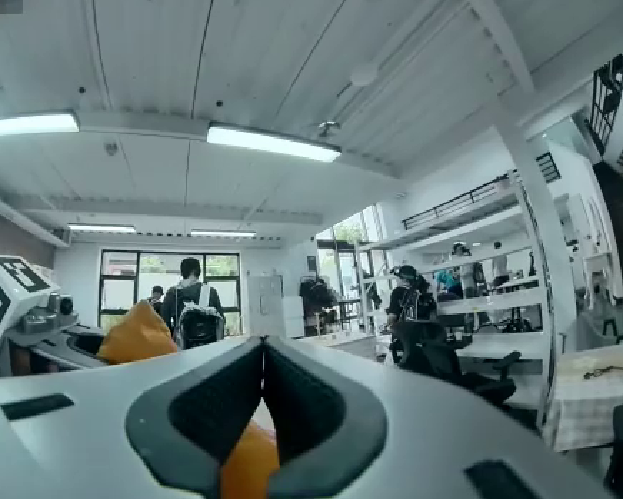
From the viewpoint of this photo, point (125, 229) is 2.74 m away.
Of the pair point (330, 150) and point (302, 62), the one farther out is point (330, 150).
Relative to the camera, point (380, 162) sits at a depth of 2.76 m.
Between point (399, 53) and point (302, 62), the distance is 0.75 m.
The distance from the camera to point (242, 46) is 1.04 m.
Between point (306, 306) and point (399, 53), the lens is nearest to point (399, 53).
As the crow flies, point (306, 306) to point (330, 150) is 4.34 m.
